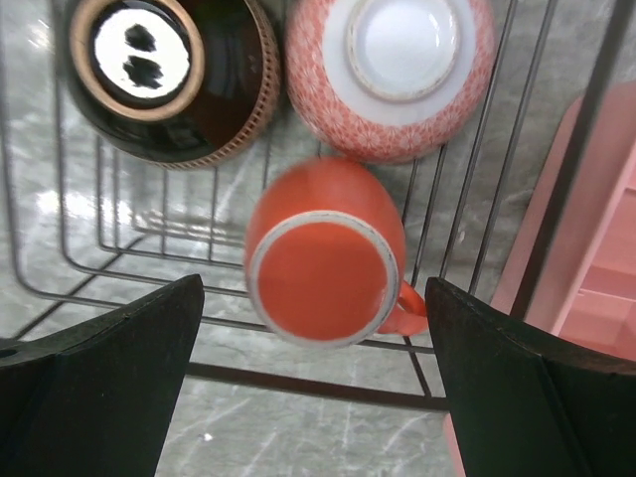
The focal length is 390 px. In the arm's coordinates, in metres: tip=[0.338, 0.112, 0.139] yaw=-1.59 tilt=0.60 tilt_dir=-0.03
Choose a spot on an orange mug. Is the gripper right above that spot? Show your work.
Orange mug: at (325, 240)
Spot straight below the gripper: (311, 284)
Gap right in the image ≈ 0.006 m
Gap up in the image ≈ 0.017 m
Image right, in the arm's axes = (cos(yaw), sin(yaw)) = (cos(-1.59), sin(-1.59)) = (-0.019, -1.000)
Image up, in the arm's axes = (-sin(yaw), cos(yaw)) = (1.000, -0.019)
Move = gap right × image right + gap up × image up = 0.006 × (-0.019, -1.000) + 0.017 × (1.000, -0.019) = (0.017, -0.006) m
New position = tip + move = (0.338, 0.112) + (0.017, -0.006) = (0.355, 0.106) m
Distance to move = √(0.017² + (-0.006)²) = 0.018 m
Lined up (within 0.02 m)? 0.018 < 0.02, so yes
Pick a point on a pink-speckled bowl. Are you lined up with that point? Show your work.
Pink-speckled bowl: at (388, 75)
Spot straight below the gripper: (311, 284)
Gap right in the image ≈ 0.032 m
Gap up in the image ≈ 0.080 m
Image right, in the arm's axes = (cos(yaw), sin(yaw)) = (cos(-1.59), sin(-1.59)) = (-0.019, -1.000)
Image up, in the arm's axes = (-sin(yaw), cos(yaw)) = (1.000, -0.019)
Move = gap right × image right + gap up × image up = 0.032 × (-0.019, -1.000) + 0.080 × (1.000, -0.019) = (0.079, -0.034) m
New position = tip + move = (0.338, 0.112) + (0.079, -0.034) = (0.417, 0.078) m
Distance to move = √(0.079² + (-0.034)²) = 0.086 m
Lined up (within 0.02 m)? 0.086 ≥ 0.02, so no
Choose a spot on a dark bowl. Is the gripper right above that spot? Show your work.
Dark bowl: at (173, 79)
Spot straight below the gripper: (311, 284)
Gap right in the image ≈ -0.060 m
Gap up in the image ≈ 0.078 m
Image right, in the arm's axes = (cos(yaw), sin(yaw)) = (cos(-1.59), sin(-1.59)) = (-0.019, -1.000)
Image up, in the arm's axes = (-sin(yaw), cos(yaw)) = (1.000, -0.019)
Move = gap right × image right + gap up × image up = -0.060 × (-0.019, -1.000) + 0.078 × (1.000, -0.019) = (0.079, 0.059) m
New position = tip + move = (0.338, 0.112) + (0.079, 0.059) = (0.417, 0.171) m
Distance to move = √(0.079² + 0.059²) = 0.099 m
Lined up (within 0.02 m)? 0.099 ≥ 0.02, so no
